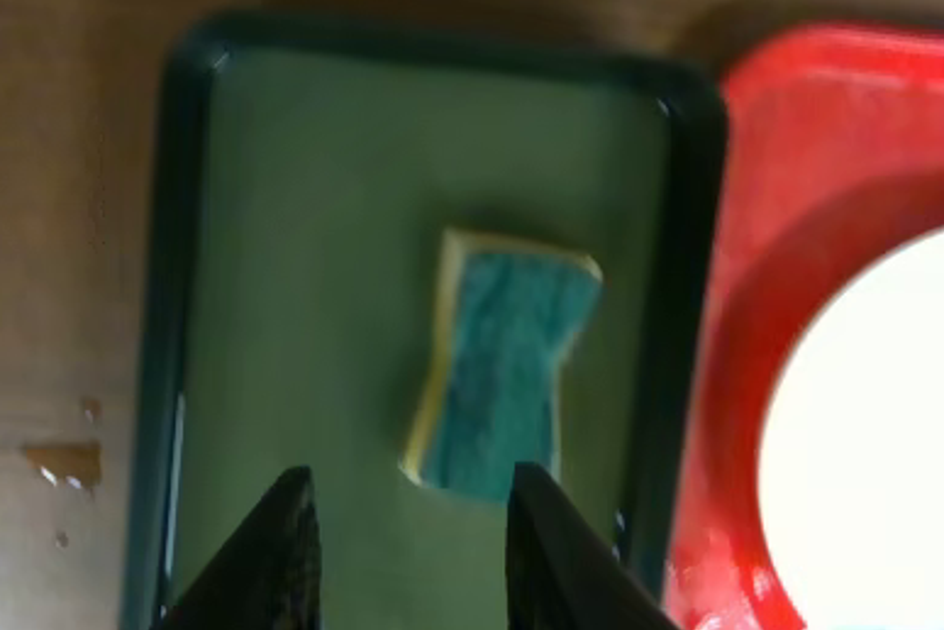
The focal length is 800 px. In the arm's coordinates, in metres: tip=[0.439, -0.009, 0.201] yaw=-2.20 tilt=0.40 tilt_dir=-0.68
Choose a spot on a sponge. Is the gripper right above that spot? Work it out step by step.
Sponge: pixel (518, 284)
Spot straight below the gripper: (404, 288)
Gap right in the image: about 0.039 m
Gap up in the image: about 0.005 m
Image right, in the arm's axes = (cos(yaw), sin(yaw)) = (cos(-2.20), sin(-2.20)) = (-0.589, -0.808)
Image up, in the arm's axes = (-sin(yaw), cos(yaw)) = (0.808, -0.589)
Move = gap right * image right + gap up * image up = 0.039 * (-0.589, -0.808) + 0.005 * (0.808, -0.589) = (-0.019, -0.034) m
New position = tip + move = (0.439, -0.009) + (-0.019, -0.034) = (0.420, -0.043) m
Distance to move = sqrt((-0.019)^2 + (-0.034)^2) = 0.039 m
Lined up (within 0.02 m)? 0.039 >= 0.02, so no
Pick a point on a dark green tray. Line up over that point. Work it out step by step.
Dark green tray: pixel (354, 135)
Spot straight below the gripper: (404, 288)
Gap right in the image: about -0.019 m
Gap up in the image: about 0.057 m
Image right, in the arm's axes = (cos(yaw), sin(yaw)) = (cos(-2.20), sin(-2.20)) = (-0.589, -0.808)
Image up, in the arm's axes = (-sin(yaw), cos(yaw)) = (0.808, -0.589)
Move = gap right * image right + gap up * image up = -0.019 * (-0.589, -0.808) + 0.057 * (0.808, -0.589) = (0.057, -0.018) m
New position = tip + move = (0.439, -0.009) + (0.057, -0.018) = (0.496, -0.027) m
Distance to move = sqrt(0.057^2 + (-0.018)^2) = 0.060 m
Lined up to begin with (within 0.02 m)? 0.060 >= 0.02, so no
